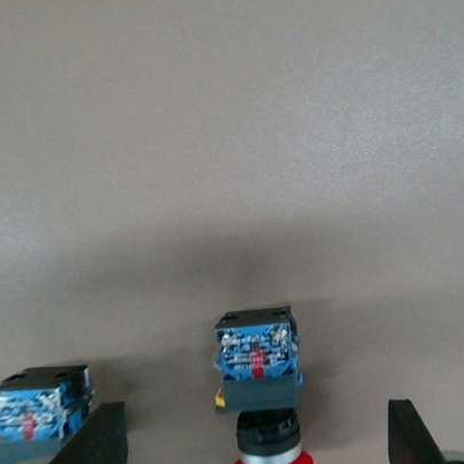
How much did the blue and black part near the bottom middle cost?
I can't tell what it cost from the photo.
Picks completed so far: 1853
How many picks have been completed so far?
So far, 1853 picks have been completed.
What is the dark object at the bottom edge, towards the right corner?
a black gripper finger
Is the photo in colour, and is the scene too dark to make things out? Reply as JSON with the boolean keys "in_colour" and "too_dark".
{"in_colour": true, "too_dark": false}
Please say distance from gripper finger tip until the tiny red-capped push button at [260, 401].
1.3 inches
